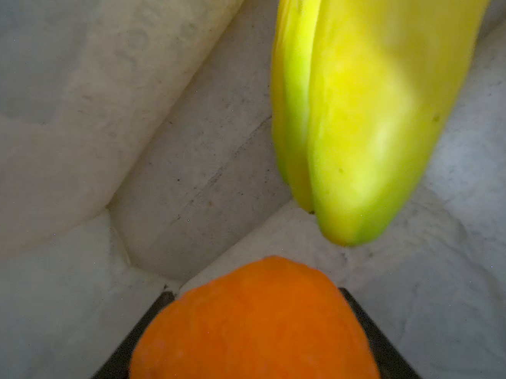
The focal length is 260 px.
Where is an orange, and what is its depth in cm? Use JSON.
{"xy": [262, 333], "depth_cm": 5.8}
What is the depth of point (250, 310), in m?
0.061
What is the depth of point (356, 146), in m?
0.070
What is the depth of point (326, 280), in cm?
7.1
